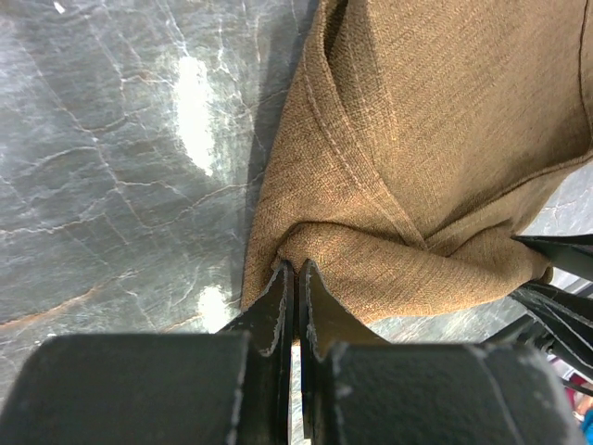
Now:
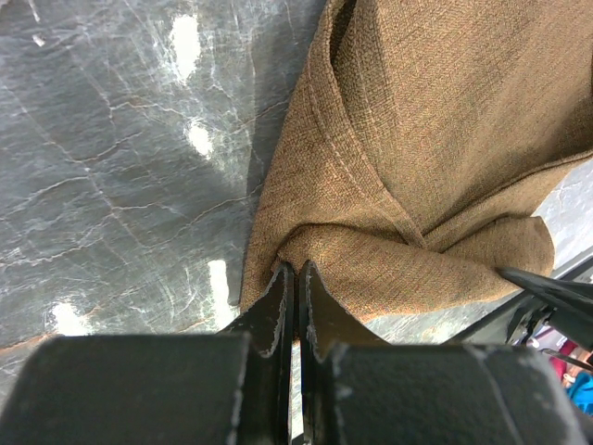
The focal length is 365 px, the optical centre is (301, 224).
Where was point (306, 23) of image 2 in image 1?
[308, 16]
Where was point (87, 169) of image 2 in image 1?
[95, 139]
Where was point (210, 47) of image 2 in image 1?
[219, 30]
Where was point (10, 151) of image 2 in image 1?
[22, 113]
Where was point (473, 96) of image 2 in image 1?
[466, 99]
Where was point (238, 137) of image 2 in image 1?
[242, 121]
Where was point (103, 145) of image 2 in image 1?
[112, 116]
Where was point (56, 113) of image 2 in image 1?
[69, 80]
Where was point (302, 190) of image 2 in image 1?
[300, 180]
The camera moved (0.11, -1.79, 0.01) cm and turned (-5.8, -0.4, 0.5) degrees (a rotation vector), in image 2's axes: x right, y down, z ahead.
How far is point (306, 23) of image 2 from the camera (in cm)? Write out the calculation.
Match in image 1: (308, 16)
Lens distortion: small
Corrected for the turn = (308, 16) rotated by (5.8, 0.4, -0.5) degrees = (309, -36)
Parallax in y = -36 - 23 = -59 px
Pixels from centre = -36 - 224 = -260 px
Depth = (focal length · move down - pixels from centre · move ahead) / parallax = (365 · (-1.79) - (-260) · 0.01) / (-59) = (-653.35 - (-2.6)) / (-59) = -650.75 / (-59) = 11.0 cm
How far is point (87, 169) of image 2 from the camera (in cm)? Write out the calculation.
Match in image 1: (95, 139)
Lens distortion: small
Corrected for the turn = (95, 139) rotated by (5.8, 0.4, -0.5) degrees = (91, 101)
Parallax in y = 101 - 169 = -68 px
Pixels from centre = 101 - 224 = -123 px
Depth = (focal length · move down - pixels from centre · move ahead) / parallax = (365 · (-1.79) - (-123) · 0.01) / (-68) = (-653.35 - (-1.23)) / (-68) = -652.12 / (-68) = 9.6 cm
